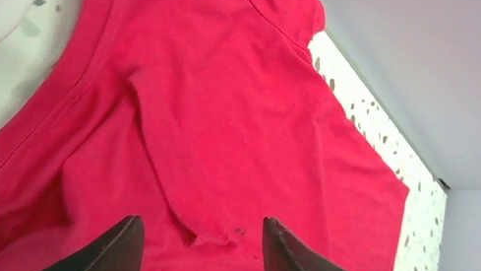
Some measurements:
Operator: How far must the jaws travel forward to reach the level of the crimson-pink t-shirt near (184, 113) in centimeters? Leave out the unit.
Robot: 16.6
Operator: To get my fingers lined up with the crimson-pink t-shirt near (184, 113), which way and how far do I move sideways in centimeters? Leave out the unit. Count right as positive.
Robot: -2.3
